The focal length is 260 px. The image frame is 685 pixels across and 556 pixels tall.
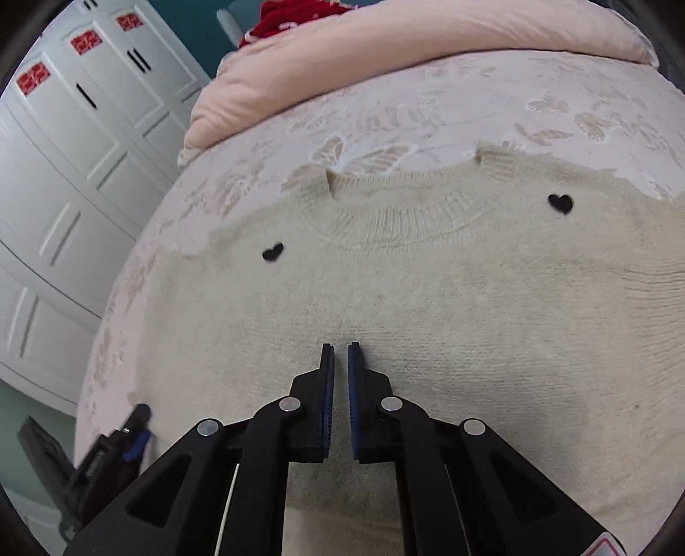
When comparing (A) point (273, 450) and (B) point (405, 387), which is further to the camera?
(B) point (405, 387)

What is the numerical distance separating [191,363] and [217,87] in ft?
2.480

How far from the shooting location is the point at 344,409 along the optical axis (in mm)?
124

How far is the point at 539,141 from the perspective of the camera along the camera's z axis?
16.9cm

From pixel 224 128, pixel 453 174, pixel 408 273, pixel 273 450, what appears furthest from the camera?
pixel 224 128

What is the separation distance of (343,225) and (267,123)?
0.471m

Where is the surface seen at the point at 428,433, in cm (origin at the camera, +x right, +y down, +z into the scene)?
(2.4, 4.2, 6.6)

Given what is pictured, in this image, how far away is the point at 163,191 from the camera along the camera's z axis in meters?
1.077

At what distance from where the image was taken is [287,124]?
42.5cm

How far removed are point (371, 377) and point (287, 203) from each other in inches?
7.27

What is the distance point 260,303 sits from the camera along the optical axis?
0.185 m

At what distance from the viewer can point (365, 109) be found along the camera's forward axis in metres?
0.328

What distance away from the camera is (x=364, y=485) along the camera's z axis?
10.0cm

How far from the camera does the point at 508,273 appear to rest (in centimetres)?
12.4

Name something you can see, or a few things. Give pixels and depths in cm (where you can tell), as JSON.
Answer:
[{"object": "pink duvet", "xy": [385, 51]}, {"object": "cream knit sweater", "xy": [428, 291], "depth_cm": 13.9}]

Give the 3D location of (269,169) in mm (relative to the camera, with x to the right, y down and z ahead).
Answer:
(-104, -164, 333)

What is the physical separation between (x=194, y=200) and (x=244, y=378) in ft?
1.303

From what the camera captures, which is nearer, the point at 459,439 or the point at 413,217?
the point at 459,439
